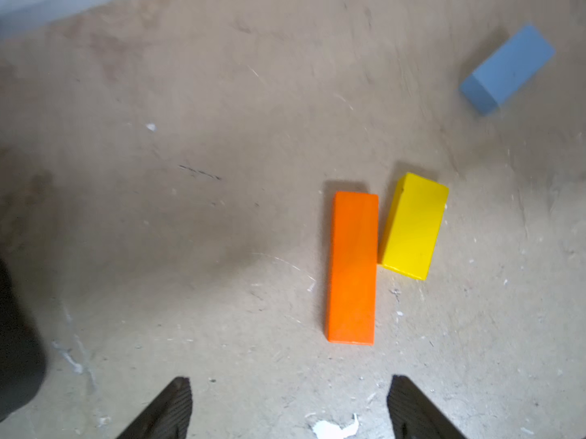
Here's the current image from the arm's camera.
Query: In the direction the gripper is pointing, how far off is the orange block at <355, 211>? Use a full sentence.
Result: In the gripper's forward direction, the gap from the tips to the orange block at <355, 211> measures 10.2 cm.
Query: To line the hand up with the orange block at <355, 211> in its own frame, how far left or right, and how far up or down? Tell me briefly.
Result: Move 3.9 cm right and 2.3 cm up.
